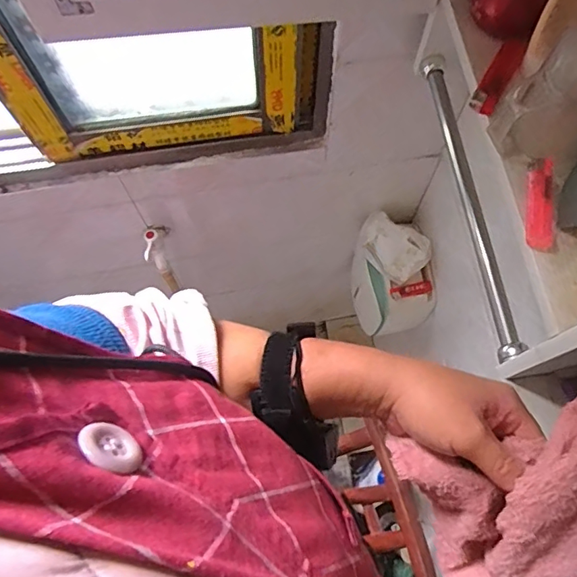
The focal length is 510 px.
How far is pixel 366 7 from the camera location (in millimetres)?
535

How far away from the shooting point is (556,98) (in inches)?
14.96

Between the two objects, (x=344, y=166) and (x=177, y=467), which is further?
(x=344, y=166)

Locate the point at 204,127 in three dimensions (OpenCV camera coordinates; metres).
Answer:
(-0.122, -0.237, 0.754)

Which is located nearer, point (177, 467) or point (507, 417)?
point (177, 467)

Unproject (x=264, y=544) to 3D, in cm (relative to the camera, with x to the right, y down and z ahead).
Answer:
(-0.9, 10.0, 19.8)

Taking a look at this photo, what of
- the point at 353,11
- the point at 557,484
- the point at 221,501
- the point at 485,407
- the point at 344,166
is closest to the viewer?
the point at 221,501

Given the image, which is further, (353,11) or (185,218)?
(185,218)

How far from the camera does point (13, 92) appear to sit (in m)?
0.625

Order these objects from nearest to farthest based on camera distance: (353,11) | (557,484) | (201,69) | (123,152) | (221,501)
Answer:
1. (221,501)
2. (557,484)
3. (353,11)
4. (201,69)
5. (123,152)

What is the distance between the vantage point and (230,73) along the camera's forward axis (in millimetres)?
692

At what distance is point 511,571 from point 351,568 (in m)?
0.153

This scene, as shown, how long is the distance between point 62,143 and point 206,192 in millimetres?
231

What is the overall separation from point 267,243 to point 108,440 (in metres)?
0.908

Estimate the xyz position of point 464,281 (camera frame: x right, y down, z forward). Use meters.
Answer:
(0.347, -0.013, 0.987)

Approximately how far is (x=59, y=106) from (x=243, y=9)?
1.020 feet

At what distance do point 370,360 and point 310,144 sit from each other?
52.5 cm

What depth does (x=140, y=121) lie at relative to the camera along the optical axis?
0.731 metres

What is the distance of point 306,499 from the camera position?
9.39 inches

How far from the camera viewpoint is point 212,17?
0.513m

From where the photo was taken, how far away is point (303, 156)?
817 mm

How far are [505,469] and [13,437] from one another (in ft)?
0.917

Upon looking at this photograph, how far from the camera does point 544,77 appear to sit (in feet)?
1.268
